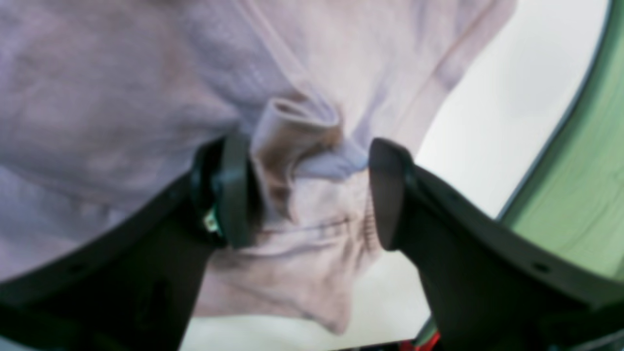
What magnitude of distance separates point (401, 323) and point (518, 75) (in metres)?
0.205

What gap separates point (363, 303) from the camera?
195 millimetres

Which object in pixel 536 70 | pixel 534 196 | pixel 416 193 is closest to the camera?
pixel 416 193

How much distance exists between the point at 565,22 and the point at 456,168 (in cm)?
9.5

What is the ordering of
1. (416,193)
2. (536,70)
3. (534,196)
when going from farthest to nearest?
(534,196) > (536,70) > (416,193)

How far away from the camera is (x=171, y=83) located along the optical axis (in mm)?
93

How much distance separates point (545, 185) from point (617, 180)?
113mm

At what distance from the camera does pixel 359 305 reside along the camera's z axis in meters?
0.195

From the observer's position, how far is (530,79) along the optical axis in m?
0.150

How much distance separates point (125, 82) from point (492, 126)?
7.20 inches

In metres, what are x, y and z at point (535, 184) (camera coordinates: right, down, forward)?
(0.166, 0.006, 0.198)

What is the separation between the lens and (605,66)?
166mm

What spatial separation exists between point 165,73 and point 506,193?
21.9cm

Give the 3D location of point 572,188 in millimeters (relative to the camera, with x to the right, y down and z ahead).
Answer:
(218, 11, 221)

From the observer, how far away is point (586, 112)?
18.0 cm

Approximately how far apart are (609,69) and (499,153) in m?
0.091

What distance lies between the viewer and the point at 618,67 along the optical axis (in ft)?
0.561

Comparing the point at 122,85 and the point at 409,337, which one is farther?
the point at 409,337

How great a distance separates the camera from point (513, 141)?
16.7cm

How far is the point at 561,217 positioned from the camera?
23.8 cm

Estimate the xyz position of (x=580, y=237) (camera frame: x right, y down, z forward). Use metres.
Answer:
(0.279, 0.064, 0.274)

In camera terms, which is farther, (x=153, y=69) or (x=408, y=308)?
(x=408, y=308)

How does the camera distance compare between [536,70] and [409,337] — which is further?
[409,337]
